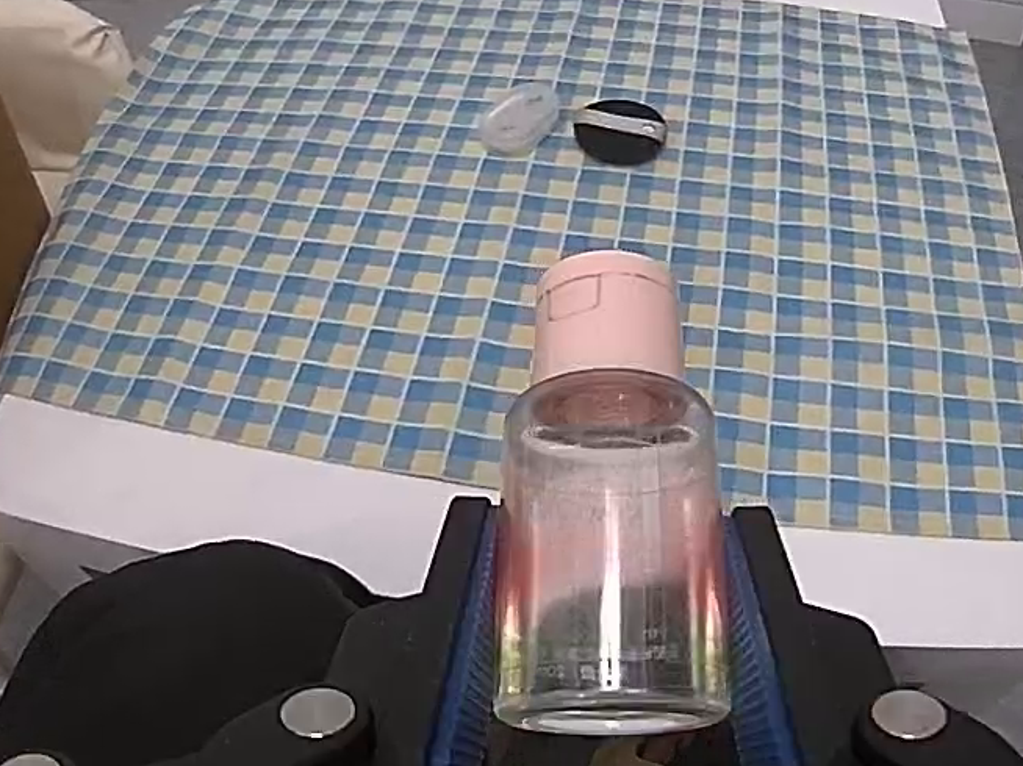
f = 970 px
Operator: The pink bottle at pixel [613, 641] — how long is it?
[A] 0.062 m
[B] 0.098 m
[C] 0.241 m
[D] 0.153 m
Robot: A
